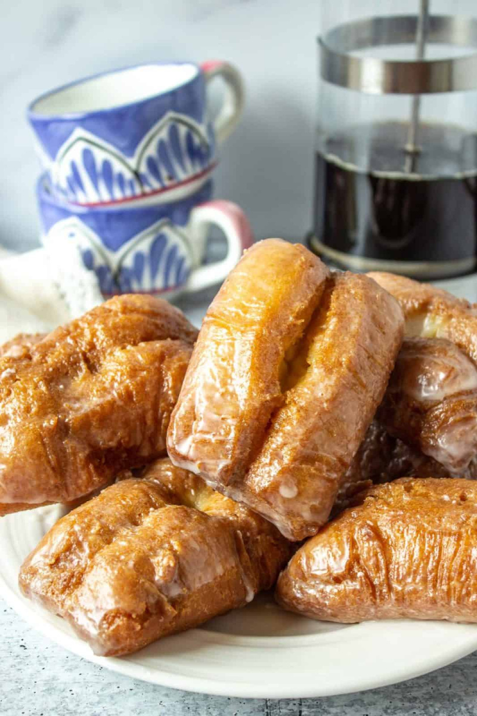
[request] Which of the mug handle at x=232, y=236 and the fried doughnut at x=285, y=383 is at the greater distance from the camera?
[reply] the mug handle
[request] Work out whether the spot at x=194, y=599 or the spot at x=137, y=117 is the more distant one.
[reply] the spot at x=137, y=117
[request] What distance is there between the mug handle at x=232, y=236 and the blue and white mug at x=146, y=241 in meters?
[reply] 0.046 metres
[request] i need the depth for the blue and white mug at x=146, y=241
In meters, please.
[reply] 0.709 metres
[request] Where along the depth axis is the spot at x=333, y=157, counting from the camera in meters?
[reply] 0.727 metres
